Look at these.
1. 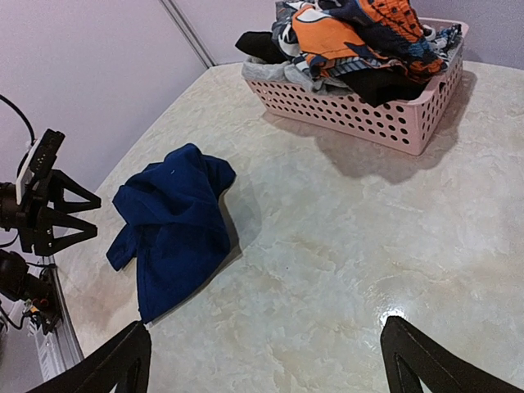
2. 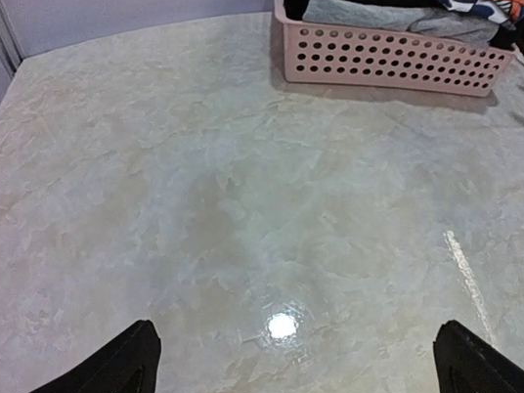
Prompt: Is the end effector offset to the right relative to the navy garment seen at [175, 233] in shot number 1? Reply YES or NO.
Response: YES.

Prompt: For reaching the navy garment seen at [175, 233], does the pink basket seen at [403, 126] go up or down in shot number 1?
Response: Down.

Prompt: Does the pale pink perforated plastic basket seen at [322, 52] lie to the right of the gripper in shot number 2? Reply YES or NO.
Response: YES.

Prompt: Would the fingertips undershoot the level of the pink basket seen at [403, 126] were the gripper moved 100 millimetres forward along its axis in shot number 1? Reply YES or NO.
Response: YES.

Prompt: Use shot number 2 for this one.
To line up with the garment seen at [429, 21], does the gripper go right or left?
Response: Right.

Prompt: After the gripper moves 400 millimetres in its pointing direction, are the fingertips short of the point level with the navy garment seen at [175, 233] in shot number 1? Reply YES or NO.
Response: NO.

